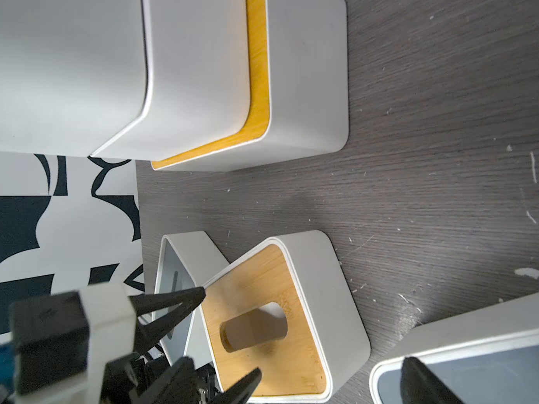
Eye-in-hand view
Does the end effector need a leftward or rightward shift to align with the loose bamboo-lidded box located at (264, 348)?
Left, I think.
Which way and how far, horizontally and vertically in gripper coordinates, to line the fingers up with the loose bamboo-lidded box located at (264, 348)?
Shift 34mm to the left and 113mm down.
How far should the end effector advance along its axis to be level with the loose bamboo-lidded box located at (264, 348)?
99mm or so.
